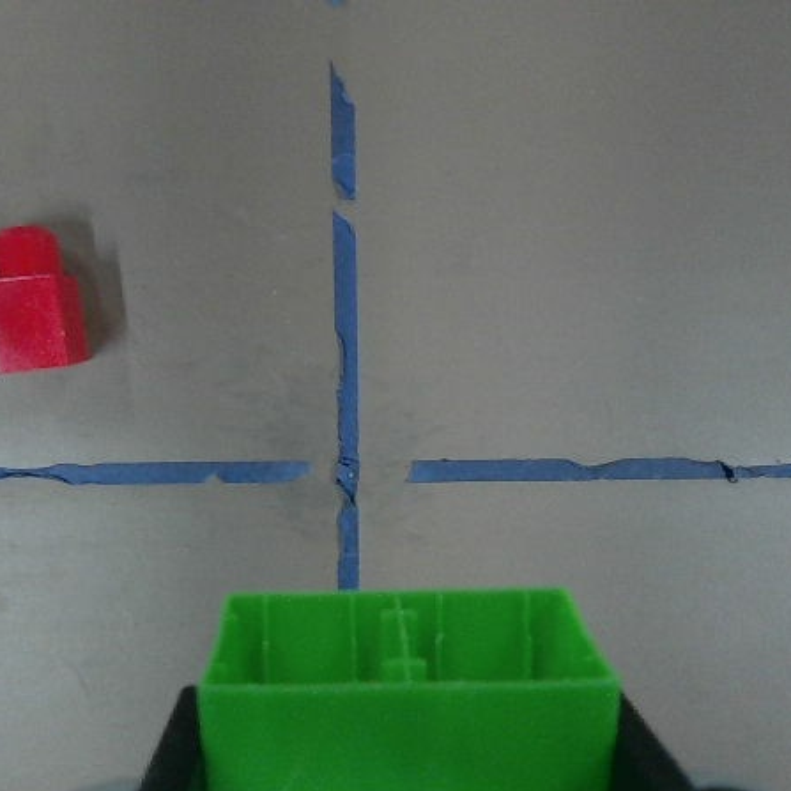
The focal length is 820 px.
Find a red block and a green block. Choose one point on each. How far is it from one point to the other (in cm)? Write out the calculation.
Red block: at (32, 305), depth ≈ 32.6 cm
Green block: at (374, 721), depth ≈ 12.1 cm
Gap in the image plane ≈ 15.5 cm
Depth gap = 32.6 − 12.1 = 20.5 cm
Straight-line distance = √(gap in the image plane² + depth gap²) = √(15.5² + 20.5²) = 25.7 cm
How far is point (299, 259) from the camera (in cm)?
35.6
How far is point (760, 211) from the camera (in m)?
0.36
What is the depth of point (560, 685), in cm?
12.1
